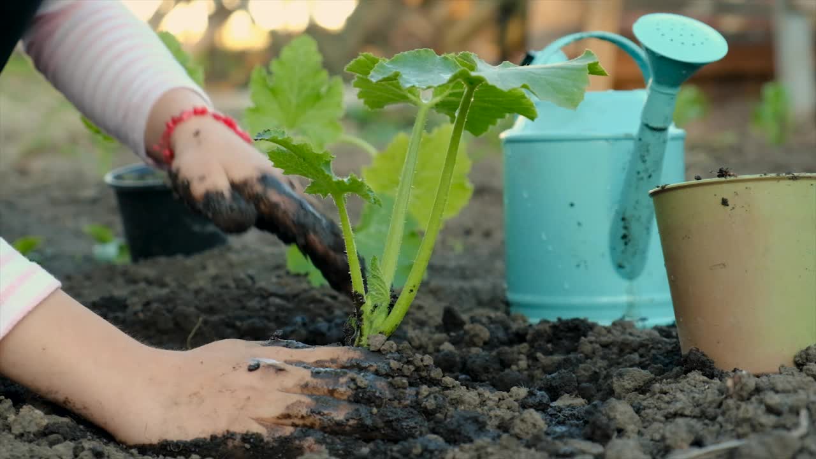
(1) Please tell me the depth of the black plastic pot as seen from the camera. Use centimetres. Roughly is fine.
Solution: 115
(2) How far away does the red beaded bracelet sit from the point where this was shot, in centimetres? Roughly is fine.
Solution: 84
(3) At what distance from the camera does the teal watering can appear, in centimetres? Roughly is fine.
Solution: 89
